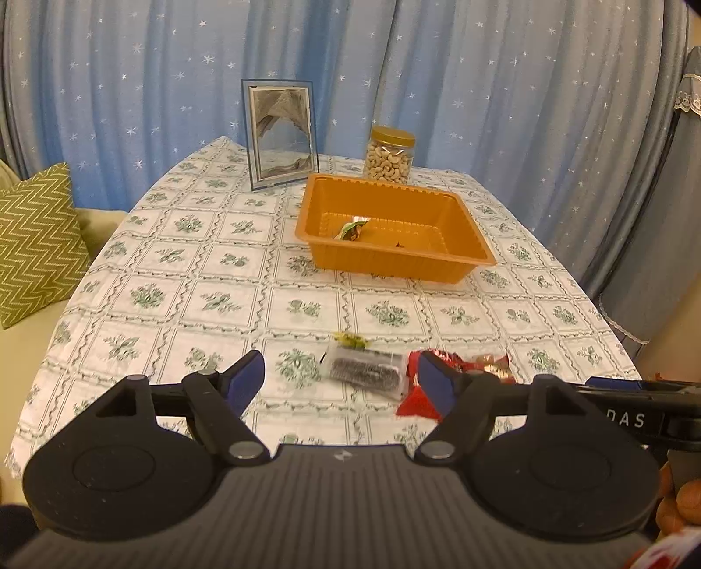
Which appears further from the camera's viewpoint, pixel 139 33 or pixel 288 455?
pixel 139 33

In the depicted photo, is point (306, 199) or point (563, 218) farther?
point (563, 218)

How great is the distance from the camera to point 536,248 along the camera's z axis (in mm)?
589

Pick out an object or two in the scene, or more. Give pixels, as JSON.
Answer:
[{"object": "clear packet", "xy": [366, 371]}]

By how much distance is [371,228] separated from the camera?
21.61 inches

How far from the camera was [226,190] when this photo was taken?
601 mm

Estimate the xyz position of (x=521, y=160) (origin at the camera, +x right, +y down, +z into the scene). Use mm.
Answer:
(635, -412, 977)

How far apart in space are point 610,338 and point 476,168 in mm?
761

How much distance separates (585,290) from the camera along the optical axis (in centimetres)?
124.7

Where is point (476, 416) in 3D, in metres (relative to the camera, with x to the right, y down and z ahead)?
(0.034, 0.035, 0.071)

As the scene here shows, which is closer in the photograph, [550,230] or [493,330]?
[493,330]

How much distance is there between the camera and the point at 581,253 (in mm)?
1173

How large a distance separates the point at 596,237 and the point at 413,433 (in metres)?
1.375

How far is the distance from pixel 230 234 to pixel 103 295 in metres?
0.218

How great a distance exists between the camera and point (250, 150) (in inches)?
21.96

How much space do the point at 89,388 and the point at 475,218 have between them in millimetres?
720

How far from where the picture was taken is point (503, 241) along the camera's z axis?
57.9 centimetres

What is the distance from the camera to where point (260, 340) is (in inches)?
13.20
